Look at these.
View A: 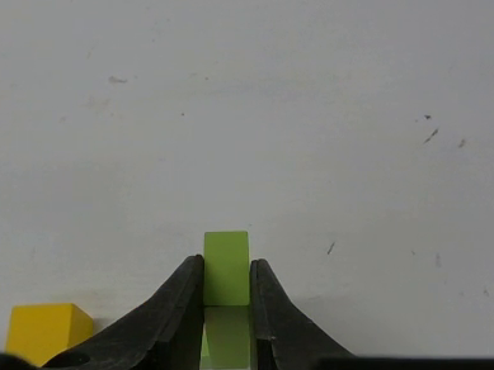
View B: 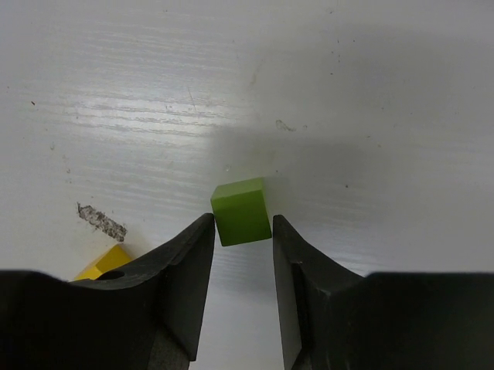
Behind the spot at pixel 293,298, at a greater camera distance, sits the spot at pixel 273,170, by 3.4 inches.
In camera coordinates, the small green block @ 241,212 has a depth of 5.6 inches.
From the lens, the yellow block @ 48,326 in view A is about 7.4 inches away.
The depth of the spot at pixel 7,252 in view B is 7.1 inches.
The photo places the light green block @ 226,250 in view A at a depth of 5.5 inches.
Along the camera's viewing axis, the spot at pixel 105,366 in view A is 2.8 inches out.
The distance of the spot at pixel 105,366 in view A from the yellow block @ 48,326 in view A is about 5.2 inches.
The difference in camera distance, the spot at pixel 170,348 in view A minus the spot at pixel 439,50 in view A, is -7.7 inches.
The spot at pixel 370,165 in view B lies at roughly 6.2 inches from the camera.
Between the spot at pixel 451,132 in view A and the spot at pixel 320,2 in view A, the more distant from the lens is the spot at pixel 320,2 in view A.
